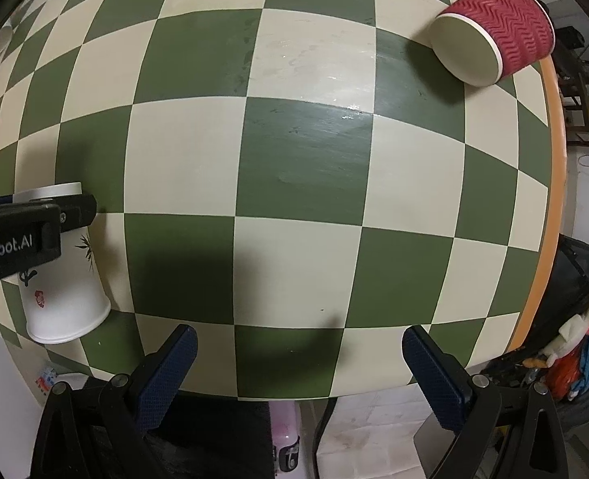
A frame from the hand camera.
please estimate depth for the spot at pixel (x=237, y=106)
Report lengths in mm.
The depth is 139 mm.

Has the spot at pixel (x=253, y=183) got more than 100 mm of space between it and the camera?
yes

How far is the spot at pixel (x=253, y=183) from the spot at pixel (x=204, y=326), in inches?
roughly 4.3 in

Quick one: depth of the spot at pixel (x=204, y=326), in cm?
17.0 cm or so.

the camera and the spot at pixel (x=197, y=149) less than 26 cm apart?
yes

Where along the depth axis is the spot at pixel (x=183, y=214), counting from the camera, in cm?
Approximately 15.2 cm.

